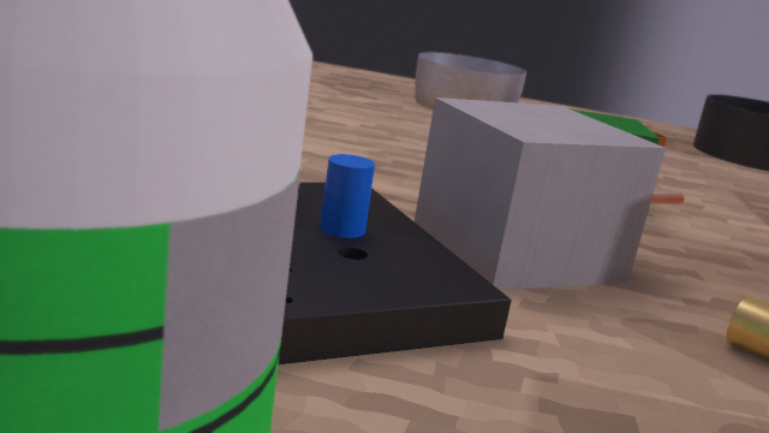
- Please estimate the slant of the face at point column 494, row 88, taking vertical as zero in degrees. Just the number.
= 2
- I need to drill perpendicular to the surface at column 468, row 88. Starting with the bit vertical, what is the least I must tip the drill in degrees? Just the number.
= 87
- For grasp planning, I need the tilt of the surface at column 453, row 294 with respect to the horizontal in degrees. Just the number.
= 0
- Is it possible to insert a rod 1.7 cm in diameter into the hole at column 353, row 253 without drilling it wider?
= no
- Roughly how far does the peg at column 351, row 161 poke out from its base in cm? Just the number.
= 2.9
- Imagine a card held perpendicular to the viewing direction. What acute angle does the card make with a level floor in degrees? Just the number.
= 71
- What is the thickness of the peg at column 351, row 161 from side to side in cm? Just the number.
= 1.8
